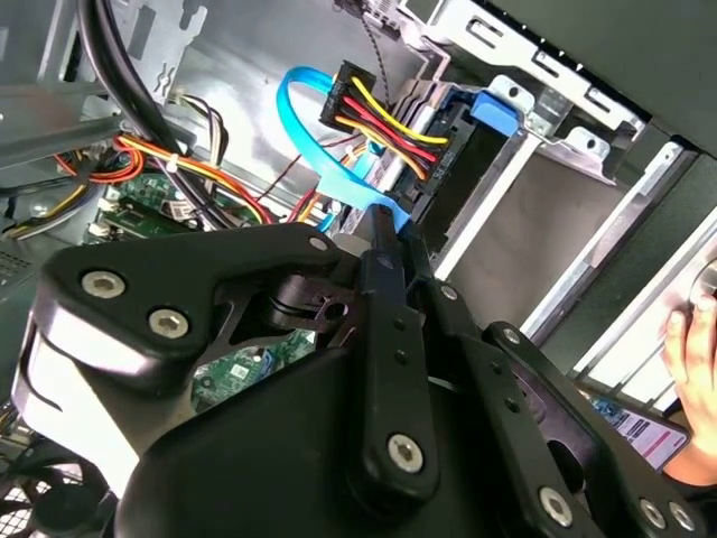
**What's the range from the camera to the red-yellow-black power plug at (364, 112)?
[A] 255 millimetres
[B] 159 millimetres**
B

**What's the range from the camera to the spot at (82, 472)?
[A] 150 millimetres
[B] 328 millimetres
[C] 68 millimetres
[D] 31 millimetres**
B

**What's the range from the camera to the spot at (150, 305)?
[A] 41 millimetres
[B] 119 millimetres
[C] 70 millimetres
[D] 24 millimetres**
C

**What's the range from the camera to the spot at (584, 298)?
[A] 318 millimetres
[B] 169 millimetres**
B

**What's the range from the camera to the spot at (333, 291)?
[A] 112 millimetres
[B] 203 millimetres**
A

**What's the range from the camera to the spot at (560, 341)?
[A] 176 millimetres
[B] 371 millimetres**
A

